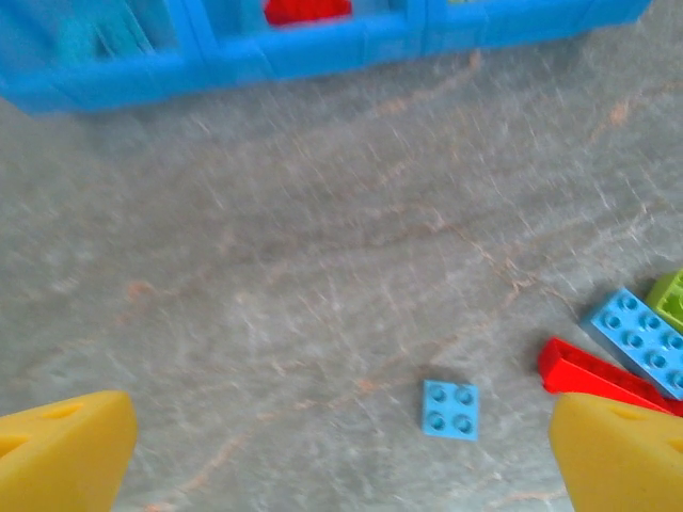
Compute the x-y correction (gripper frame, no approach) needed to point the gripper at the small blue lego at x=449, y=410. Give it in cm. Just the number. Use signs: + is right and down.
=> (6.6, 12.3)
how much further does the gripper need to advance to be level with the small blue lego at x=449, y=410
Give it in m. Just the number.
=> 0.120
